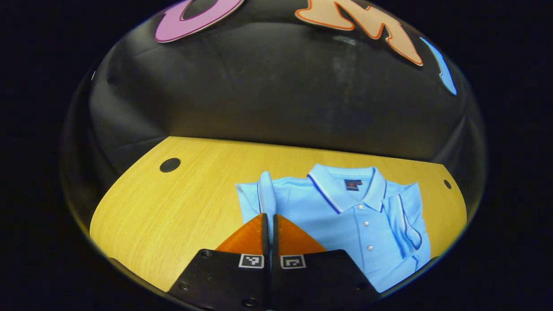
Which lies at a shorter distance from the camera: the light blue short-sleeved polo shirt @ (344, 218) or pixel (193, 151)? The light blue short-sleeved polo shirt @ (344, 218).
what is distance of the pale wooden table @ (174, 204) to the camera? Approximately 16.6 centimeters.
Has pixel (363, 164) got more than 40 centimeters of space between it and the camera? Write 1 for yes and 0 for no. 0
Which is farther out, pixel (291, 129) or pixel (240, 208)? Pixel (291, 129).
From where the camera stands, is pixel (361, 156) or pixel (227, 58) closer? Pixel (227, 58).
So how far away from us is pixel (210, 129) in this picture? Approximately 31.2 centimeters.
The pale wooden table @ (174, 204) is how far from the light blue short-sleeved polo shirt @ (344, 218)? Approximately 25.2 centimeters.
